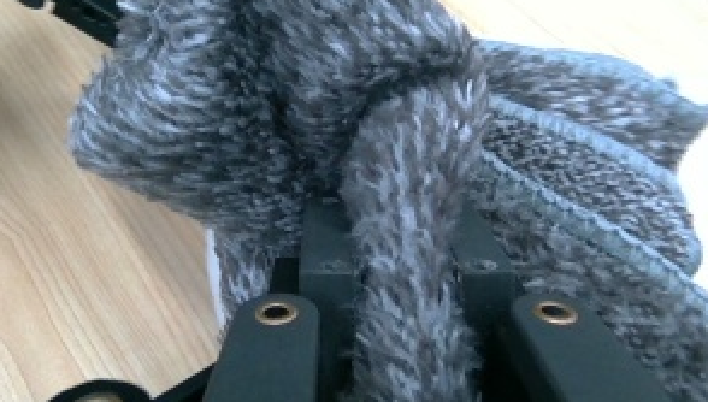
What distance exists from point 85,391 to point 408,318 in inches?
1.71

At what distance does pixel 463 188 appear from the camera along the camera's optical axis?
0.090 metres

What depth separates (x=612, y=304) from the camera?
11.5 cm

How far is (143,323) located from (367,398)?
18.2cm

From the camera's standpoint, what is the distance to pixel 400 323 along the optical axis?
0.077 meters

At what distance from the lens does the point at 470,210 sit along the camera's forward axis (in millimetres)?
97

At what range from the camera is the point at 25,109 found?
286mm

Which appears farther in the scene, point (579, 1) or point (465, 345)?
point (579, 1)

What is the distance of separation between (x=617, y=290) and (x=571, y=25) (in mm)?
275

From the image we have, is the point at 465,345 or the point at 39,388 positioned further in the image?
the point at 39,388

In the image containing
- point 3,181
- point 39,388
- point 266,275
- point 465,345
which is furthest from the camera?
point 3,181

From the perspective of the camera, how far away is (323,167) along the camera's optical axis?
0.102 metres

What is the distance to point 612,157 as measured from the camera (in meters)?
0.157

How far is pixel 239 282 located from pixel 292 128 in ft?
0.116

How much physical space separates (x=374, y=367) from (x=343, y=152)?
0.040m

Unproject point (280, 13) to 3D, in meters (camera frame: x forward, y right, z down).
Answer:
(0.093, -0.013, -0.034)

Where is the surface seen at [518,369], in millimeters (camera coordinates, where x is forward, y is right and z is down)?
(68, 21, 22)

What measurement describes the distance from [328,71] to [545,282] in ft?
0.233

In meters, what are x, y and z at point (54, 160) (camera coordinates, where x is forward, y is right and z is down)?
(0.270, -0.158, -0.022)

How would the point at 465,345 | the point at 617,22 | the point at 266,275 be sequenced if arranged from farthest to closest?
the point at 617,22 → the point at 266,275 → the point at 465,345

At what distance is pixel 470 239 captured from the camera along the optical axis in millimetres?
88

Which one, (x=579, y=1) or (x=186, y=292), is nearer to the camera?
(x=186, y=292)

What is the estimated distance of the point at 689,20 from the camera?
35.0 cm
